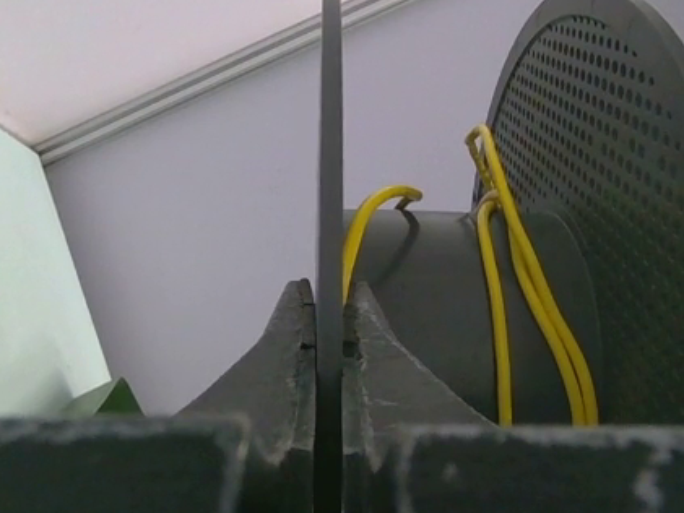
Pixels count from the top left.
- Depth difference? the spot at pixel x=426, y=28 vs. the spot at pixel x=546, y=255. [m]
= 0.816
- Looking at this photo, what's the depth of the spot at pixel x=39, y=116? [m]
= 0.933
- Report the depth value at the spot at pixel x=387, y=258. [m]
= 0.181
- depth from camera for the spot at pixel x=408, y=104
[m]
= 0.974
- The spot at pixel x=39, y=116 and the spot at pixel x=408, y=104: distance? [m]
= 0.505
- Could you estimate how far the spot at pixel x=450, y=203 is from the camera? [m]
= 0.944
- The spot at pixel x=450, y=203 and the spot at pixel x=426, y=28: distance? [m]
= 0.262
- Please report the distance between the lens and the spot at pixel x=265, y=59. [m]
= 0.998
